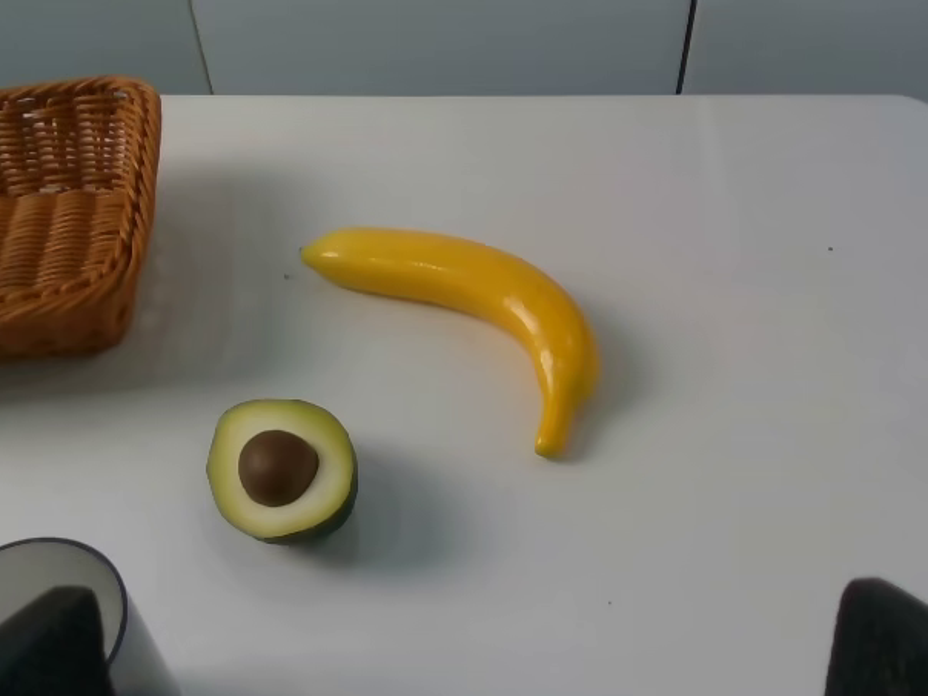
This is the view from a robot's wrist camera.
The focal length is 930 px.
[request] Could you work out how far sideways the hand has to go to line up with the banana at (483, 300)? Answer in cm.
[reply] Approximately 3.2 cm right.
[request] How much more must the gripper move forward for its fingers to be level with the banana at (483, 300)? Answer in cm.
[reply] Roughly 37.5 cm ahead of the tips.
